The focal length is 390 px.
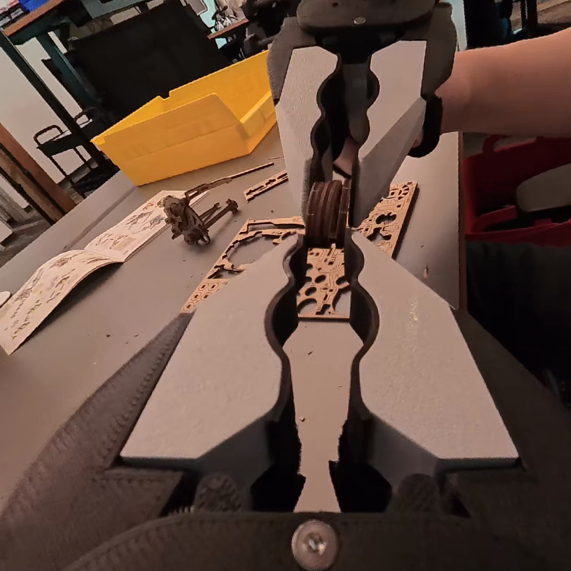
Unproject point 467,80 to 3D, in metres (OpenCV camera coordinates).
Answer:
(0.134, -0.150, 0.266)

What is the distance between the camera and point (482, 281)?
40.0 centimetres

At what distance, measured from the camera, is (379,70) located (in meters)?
0.17

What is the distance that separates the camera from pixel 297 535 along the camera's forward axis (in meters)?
0.05

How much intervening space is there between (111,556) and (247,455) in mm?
24

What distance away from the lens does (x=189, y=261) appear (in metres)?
0.43

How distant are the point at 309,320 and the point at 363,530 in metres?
0.23

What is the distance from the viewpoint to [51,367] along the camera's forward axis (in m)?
0.39

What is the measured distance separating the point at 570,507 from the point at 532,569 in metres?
0.01

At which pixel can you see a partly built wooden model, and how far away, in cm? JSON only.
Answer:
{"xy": [192, 215], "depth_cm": 43.6}

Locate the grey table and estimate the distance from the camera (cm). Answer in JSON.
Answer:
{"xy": [143, 310], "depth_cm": 39.6}

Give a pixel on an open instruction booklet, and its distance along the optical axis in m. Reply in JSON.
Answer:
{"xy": [72, 262], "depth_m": 0.537}

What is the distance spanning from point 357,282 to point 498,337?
333mm

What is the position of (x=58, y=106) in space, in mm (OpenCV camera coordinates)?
(-1061, -865, 1980)

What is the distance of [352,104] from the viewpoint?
21.6cm

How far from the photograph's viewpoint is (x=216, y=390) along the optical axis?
0.258ft

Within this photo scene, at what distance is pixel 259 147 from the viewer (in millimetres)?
634
